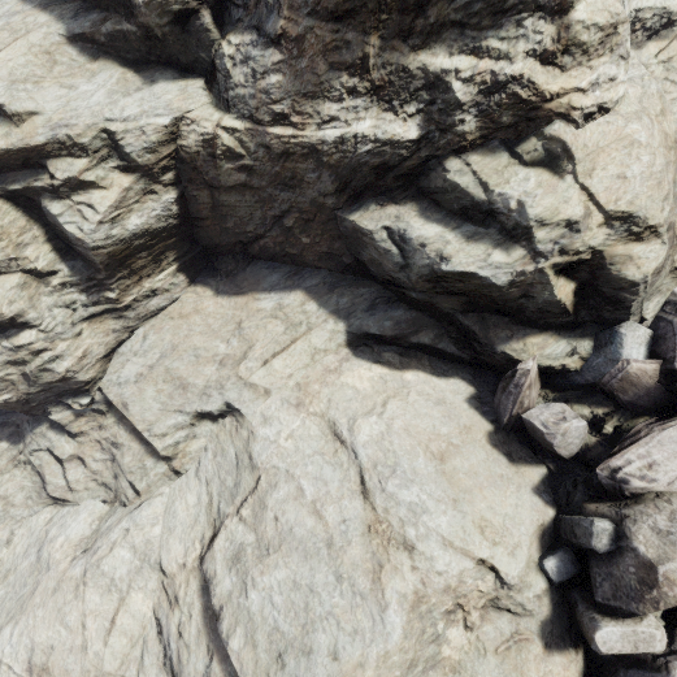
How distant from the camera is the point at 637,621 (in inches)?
133

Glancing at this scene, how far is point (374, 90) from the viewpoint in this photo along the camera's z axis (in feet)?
13.5

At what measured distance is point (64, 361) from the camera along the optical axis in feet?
18.7

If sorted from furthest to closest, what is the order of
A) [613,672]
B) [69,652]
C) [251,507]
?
[69,652]
[251,507]
[613,672]

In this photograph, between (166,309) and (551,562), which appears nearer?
(551,562)

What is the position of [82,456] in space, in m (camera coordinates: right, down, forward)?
(-4.19, 1.95, 6.71)

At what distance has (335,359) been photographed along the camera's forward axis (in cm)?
576

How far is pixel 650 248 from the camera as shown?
4.06 metres

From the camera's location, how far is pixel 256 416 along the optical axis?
556cm

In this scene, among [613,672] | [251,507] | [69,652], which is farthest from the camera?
[69,652]

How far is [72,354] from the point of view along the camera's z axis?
574 centimetres

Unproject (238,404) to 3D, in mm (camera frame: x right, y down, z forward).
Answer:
(-1380, 924, 5682)

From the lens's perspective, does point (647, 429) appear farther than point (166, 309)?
No

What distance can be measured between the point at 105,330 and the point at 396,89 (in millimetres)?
4902

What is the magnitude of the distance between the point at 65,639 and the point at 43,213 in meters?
5.62

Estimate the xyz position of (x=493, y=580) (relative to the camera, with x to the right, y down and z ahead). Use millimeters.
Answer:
(1502, 2357, 3938)

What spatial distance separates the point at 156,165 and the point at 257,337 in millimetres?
2431

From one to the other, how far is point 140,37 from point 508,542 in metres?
6.48

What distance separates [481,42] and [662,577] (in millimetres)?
4752

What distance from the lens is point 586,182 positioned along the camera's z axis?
3983 mm

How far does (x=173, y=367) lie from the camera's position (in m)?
6.02

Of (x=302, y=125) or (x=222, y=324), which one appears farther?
(x=222, y=324)

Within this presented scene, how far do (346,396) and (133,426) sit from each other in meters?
3.43
